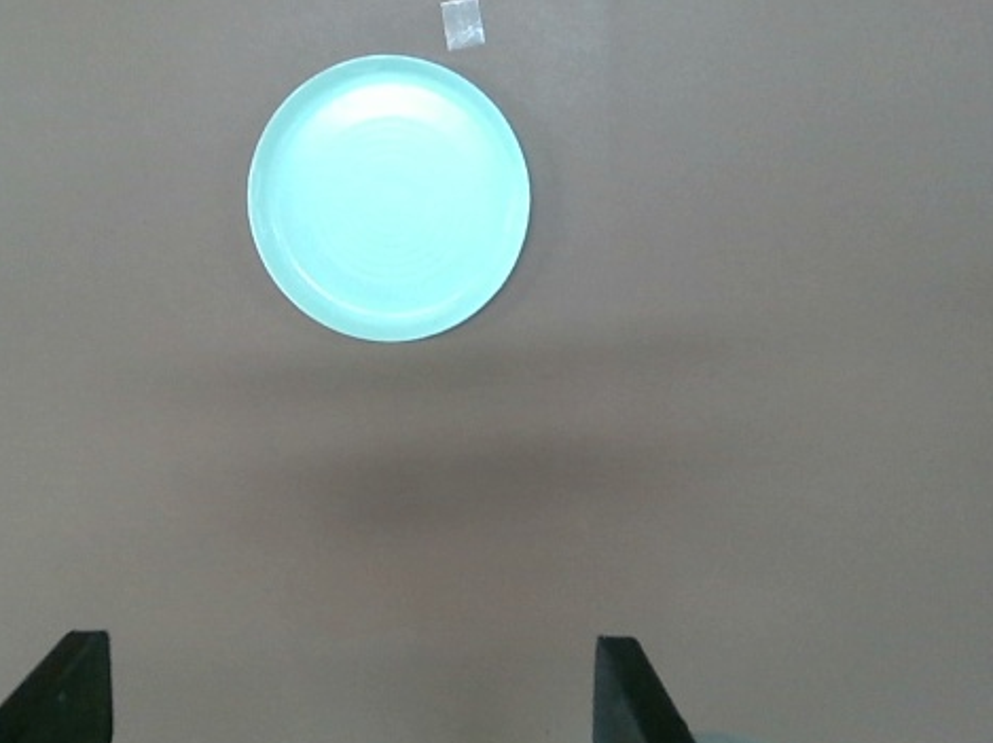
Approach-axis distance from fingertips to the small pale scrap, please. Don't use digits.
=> thirty-eight centimetres
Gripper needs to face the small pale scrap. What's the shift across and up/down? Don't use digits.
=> right: five centimetres, up: twenty-three centimetres
